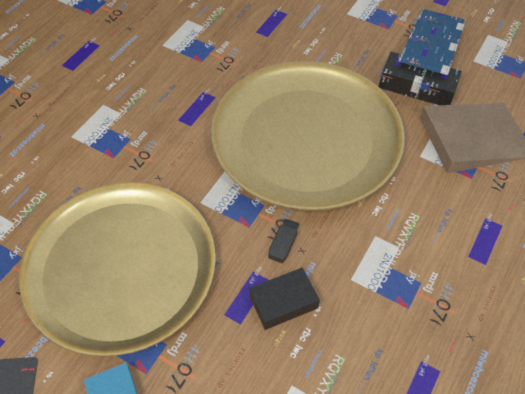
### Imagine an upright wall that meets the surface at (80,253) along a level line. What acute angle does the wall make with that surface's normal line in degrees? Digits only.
0

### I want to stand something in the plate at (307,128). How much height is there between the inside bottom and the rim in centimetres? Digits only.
1.5

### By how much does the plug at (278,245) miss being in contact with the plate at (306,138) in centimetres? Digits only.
0.9

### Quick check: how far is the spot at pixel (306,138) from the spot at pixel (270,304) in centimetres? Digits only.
19.3

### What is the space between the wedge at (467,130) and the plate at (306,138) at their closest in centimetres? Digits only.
2.8

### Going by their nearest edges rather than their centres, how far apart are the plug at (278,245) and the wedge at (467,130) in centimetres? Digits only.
16.0

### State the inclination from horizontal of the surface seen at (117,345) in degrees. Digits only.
22

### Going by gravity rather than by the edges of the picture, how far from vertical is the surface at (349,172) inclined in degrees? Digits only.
90

